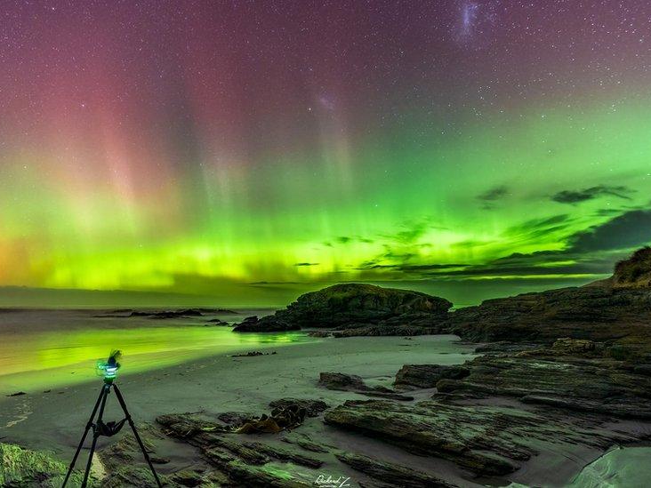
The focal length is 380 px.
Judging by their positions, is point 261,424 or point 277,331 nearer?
point 261,424

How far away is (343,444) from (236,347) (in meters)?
27.0

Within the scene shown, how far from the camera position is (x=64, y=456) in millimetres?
8140

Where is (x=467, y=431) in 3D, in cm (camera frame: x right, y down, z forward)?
(283, 375, 740)

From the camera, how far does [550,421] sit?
326 inches

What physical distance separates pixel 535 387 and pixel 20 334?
6788cm

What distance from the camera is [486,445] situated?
6.95 meters

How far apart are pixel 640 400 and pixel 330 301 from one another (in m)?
52.1

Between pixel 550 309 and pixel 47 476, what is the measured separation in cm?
2935

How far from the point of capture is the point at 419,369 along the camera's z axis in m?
13.4

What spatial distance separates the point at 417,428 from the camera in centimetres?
738

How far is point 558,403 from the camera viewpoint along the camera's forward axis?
364 inches

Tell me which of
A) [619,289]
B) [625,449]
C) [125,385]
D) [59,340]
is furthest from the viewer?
[59,340]

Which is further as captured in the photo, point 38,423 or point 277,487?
point 38,423

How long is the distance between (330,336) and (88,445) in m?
33.4

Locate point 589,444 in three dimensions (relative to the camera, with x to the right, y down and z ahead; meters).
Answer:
(5.22, 3.97, 7.29)

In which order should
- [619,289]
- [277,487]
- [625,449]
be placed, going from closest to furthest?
[277,487] < [625,449] < [619,289]

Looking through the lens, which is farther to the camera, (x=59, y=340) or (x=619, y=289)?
(x=59, y=340)

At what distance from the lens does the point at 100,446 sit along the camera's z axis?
27.5ft

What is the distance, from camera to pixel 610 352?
43.4 ft

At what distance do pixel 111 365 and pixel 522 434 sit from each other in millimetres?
7637

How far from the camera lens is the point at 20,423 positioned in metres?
10.9

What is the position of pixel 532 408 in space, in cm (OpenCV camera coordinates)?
(519, 414, 928)
